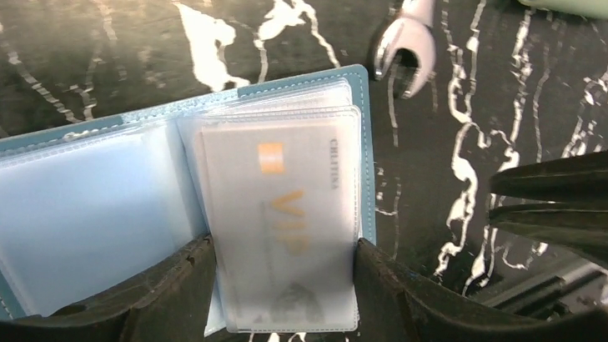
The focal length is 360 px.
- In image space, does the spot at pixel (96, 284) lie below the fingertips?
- Yes.
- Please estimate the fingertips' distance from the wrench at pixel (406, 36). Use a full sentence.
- Measured from the fingertips, the wrench at pixel (406, 36) is 10.9 cm away.
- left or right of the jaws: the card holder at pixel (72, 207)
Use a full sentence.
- The side of the gripper that the card holder at pixel (72, 207) is on is the left.
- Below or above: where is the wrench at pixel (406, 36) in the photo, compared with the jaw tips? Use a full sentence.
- The wrench at pixel (406, 36) appears above the jaw tips in the photo.
